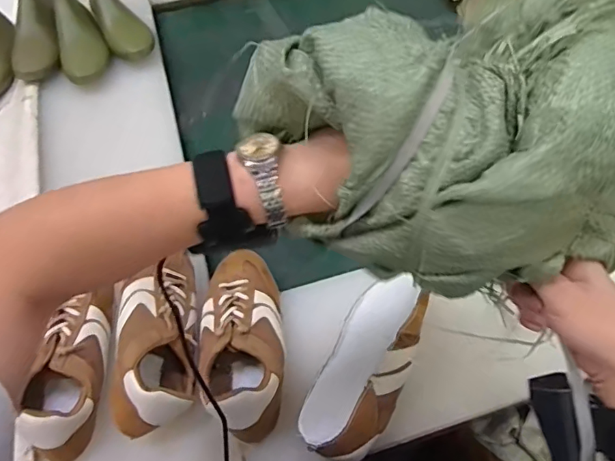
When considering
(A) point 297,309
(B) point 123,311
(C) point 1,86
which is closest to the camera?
(B) point 123,311

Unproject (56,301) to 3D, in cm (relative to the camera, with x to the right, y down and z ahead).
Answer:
(-15.7, 4.5, 32.4)

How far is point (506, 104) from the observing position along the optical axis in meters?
0.30

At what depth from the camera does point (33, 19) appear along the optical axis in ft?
3.42

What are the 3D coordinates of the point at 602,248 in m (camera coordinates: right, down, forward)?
(0.192, 0.012, 0.315)

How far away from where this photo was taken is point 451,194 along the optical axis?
28.8 cm

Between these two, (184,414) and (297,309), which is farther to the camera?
(297,309)

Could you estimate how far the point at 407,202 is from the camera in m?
0.30

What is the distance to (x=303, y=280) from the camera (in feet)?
2.52

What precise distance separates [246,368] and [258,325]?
0.06 metres

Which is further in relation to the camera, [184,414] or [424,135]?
[184,414]

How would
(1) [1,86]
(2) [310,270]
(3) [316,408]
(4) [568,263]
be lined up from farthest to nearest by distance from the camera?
(1) [1,86], (2) [310,270], (3) [316,408], (4) [568,263]

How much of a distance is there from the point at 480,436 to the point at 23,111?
0.96 meters

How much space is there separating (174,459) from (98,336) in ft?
0.60

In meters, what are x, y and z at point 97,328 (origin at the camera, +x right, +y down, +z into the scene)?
(-0.271, 0.128, 0.664)

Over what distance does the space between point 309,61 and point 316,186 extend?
0.266ft

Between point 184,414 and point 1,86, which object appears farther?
point 1,86

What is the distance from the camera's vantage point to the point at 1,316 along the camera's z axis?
0.30 metres

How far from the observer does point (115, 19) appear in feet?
3.36

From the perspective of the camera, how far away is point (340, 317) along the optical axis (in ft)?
2.15

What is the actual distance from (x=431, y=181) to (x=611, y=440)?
0.21 meters

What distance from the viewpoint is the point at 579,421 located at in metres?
0.33

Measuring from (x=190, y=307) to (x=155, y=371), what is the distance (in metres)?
0.09
